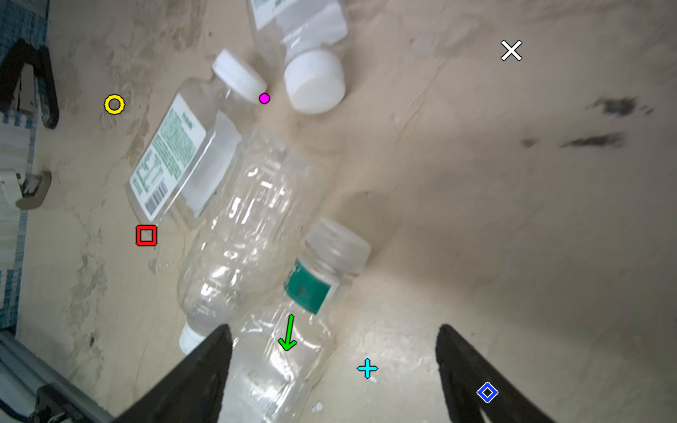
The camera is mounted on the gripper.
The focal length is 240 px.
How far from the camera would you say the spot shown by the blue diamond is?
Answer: ~0.066 meters
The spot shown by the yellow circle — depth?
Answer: ~0.317 meters
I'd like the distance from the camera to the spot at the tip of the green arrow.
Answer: ~0.137 meters
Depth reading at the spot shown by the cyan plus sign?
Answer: ~0.164 meters
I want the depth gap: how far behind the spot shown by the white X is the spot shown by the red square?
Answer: ~0.134 meters
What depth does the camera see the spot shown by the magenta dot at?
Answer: ~0.212 meters
